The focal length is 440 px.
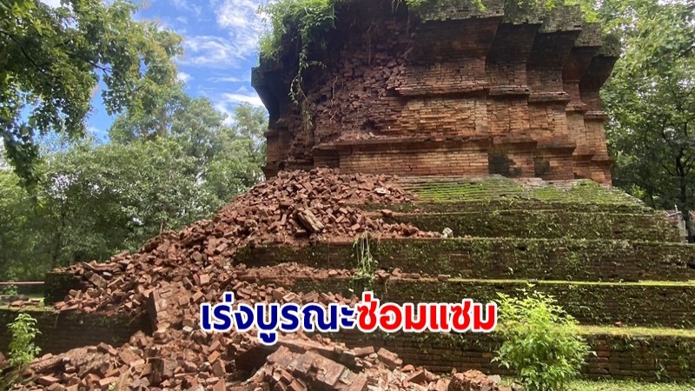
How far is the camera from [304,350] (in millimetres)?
4129

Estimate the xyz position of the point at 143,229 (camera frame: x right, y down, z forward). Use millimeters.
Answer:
(-7346, 1237, 15711)

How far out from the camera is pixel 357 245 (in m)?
5.53

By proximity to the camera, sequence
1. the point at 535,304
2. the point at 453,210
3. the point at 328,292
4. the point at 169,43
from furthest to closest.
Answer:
1. the point at 169,43
2. the point at 453,210
3. the point at 328,292
4. the point at 535,304

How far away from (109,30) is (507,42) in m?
6.90

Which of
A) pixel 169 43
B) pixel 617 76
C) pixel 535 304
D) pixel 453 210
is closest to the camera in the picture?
pixel 535 304

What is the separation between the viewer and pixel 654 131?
622 inches

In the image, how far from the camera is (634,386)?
13.4 feet

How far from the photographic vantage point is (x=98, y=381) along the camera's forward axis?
4352 millimetres

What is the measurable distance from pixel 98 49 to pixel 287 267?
4.93 meters

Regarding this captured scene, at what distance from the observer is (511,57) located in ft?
27.2

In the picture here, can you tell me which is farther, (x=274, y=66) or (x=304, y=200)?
(x=274, y=66)

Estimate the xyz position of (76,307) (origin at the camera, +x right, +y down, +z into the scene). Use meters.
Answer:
(-3.59, 1.47, 5.75)

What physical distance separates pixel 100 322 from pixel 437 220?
4575mm

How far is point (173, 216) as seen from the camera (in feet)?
52.5

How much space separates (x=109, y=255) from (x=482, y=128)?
15.3 metres

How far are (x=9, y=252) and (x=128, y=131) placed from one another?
7766mm

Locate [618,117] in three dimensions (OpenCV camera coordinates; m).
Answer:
(9.65, -2.77, 15.53)

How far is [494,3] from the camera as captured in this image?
7430 mm

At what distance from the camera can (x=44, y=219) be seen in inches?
656

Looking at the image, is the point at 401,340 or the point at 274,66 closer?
the point at 401,340

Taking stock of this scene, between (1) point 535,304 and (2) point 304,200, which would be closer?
(1) point 535,304

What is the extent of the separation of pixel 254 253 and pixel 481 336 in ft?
10.0
